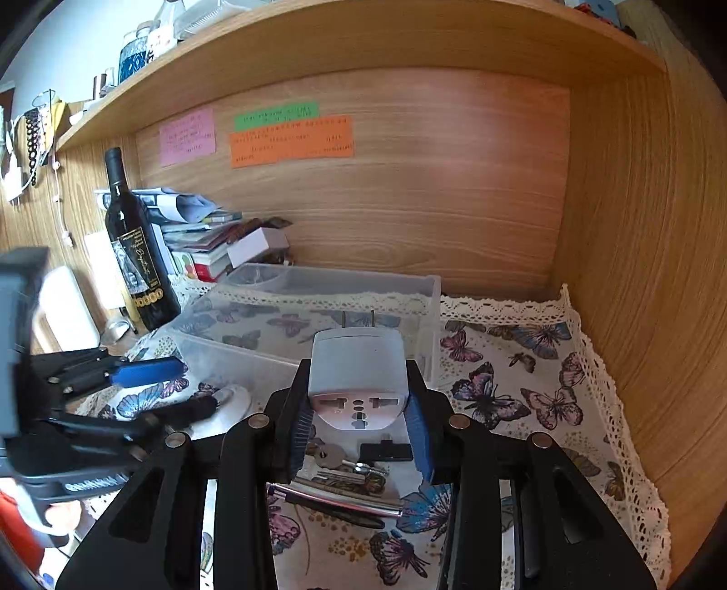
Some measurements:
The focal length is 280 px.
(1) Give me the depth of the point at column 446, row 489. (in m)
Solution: Looks like 0.171 meters.
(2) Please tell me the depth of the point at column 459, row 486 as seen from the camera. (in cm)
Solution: Depth: 5.3 centimeters.
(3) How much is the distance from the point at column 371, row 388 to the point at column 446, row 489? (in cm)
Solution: I'd say 15.2 centimeters.
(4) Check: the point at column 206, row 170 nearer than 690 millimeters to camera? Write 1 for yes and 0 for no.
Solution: 1
